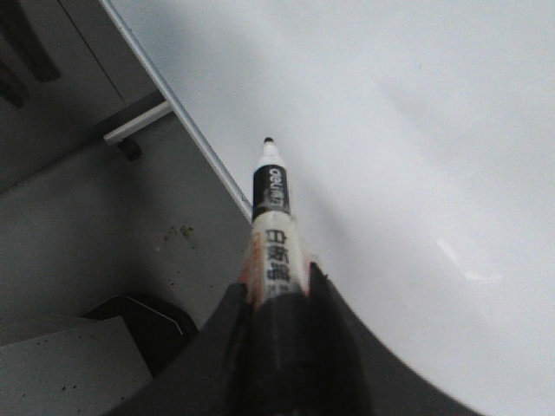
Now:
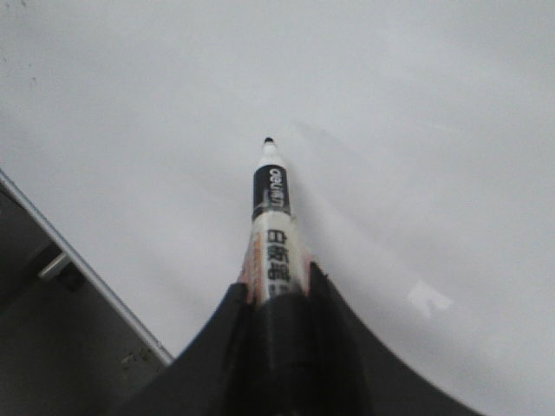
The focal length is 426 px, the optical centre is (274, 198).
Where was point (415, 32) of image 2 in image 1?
out of view
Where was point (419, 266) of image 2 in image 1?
[539, 154]
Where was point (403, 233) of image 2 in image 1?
[536, 122]
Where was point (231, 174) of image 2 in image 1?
[376, 47]
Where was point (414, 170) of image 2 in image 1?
out of view
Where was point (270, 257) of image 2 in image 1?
moved
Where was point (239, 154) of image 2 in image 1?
[391, 28]
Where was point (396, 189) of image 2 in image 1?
[545, 80]
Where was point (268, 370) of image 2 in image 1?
on the gripper
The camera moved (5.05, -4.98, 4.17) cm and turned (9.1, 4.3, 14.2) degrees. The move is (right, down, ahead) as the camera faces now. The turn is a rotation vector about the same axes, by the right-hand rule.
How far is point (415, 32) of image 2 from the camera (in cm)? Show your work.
Match in image 1: out of view, so can't triangulate
Depth ≈ 17.0 cm
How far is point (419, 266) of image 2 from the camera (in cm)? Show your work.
Match in image 1: (539, 154)
Lens distortion: small
With the camera's turn undone = (539, 154) rotated by (-9.1, -4.3, -14.2) degrees = (484, 165)
Disparity in y = 165 − 266 = -101 px
Pixels from centre = 165 − 198 = -33 px
Depth = (focal length × move down − pixels from centre × move ahead) ÷ disparity = (426 × (-4.98) − (-33) × 4.17) ÷ (-101) = (-2121.48 − (-137.61)) ÷ (-101) = -1983.87 ÷ (-101) = 19.6 cm
